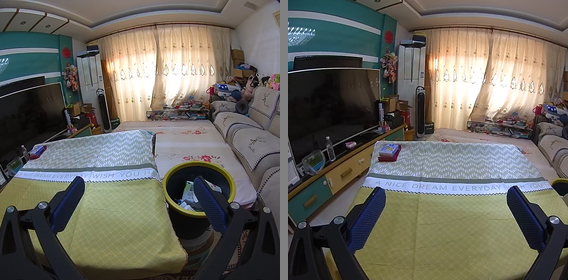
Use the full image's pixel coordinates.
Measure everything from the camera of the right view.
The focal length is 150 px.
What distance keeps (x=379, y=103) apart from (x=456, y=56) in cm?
179.2

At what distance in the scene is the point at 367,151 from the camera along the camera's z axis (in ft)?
5.294

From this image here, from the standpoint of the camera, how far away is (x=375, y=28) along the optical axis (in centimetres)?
183.7

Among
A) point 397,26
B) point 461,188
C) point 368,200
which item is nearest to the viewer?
point 368,200

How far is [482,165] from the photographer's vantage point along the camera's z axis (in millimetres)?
486

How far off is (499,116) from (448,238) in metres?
2.916

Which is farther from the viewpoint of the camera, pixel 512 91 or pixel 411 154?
pixel 512 91

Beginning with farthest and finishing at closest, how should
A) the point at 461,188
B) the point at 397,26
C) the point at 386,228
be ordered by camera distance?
1. the point at 397,26
2. the point at 461,188
3. the point at 386,228

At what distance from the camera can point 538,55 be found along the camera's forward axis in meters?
1.989

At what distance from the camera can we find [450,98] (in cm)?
294.4

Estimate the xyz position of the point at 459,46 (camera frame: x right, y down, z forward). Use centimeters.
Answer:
(58.0, -188.7, 252.2)

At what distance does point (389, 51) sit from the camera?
2315mm

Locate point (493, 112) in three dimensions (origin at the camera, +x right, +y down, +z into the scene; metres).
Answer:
(1.306, -0.569, 2.768)

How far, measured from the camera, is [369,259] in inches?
7.03

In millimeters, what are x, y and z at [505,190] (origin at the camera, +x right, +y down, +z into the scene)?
(211, 137, 350)

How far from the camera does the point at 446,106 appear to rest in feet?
9.891

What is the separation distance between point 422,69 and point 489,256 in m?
2.832

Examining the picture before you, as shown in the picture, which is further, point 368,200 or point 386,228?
point 386,228

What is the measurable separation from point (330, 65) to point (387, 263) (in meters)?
1.825

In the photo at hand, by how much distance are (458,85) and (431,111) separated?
0.785m

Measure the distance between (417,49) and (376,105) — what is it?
4.311ft

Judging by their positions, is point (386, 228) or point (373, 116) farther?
point (373, 116)

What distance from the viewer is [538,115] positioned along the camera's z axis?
212.0 centimetres
